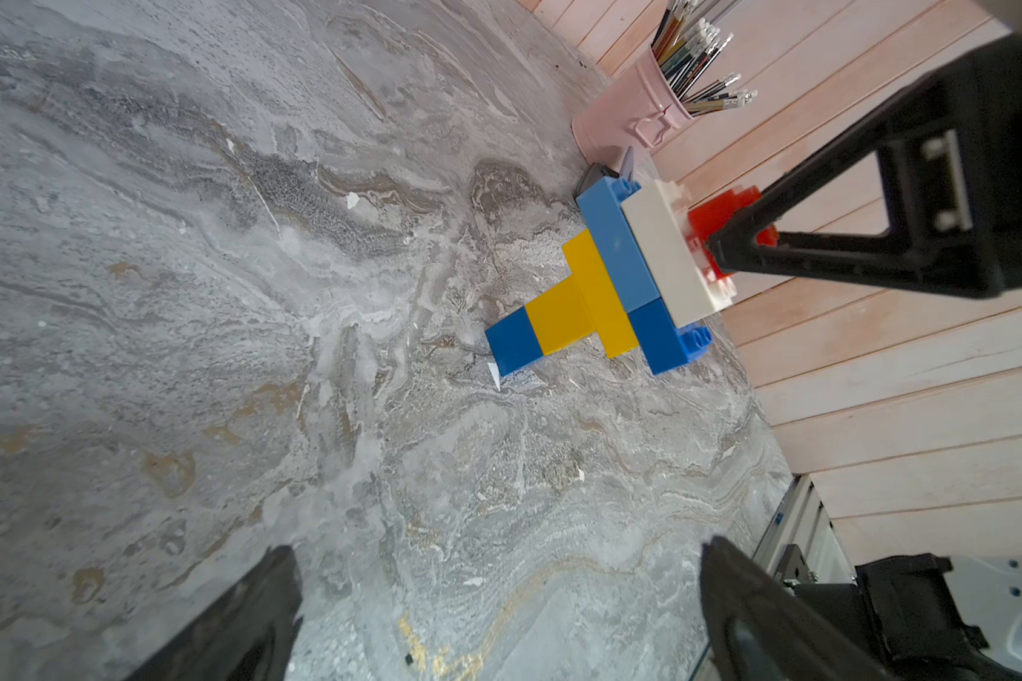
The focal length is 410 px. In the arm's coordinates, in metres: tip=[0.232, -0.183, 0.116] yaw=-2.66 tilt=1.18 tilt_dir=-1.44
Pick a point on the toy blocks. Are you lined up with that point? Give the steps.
Toy blocks: pixel (615, 289)
Where the gripper would land, going straight down: (333, 579)
Error right in the picture ≈ 0.075 m
Error up in the picture ≈ 0.113 m
Picture right, in the arm's axes = (cos(yaw), sin(yaw)) = (cos(-2.66), sin(-2.66)) = (-0.886, -0.463)
Picture up, in the arm's axes = (-sin(yaw), cos(yaw)) = (0.463, -0.886)
Move = error right × picture right + error up × picture up = 0.075 × (-0.886, -0.463) + 0.113 × (0.463, -0.886) = (-0.014, -0.135) m
Goal = tip + move = (0.232, -0.183) + (-0.014, -0.135) = (0.218, -0.318) m
Length of the move = √((-0.014)² + (-0.135)²) = 0.136 m
Lined up (within 0.02 m)? 0.136 ≥ 0.02, so no
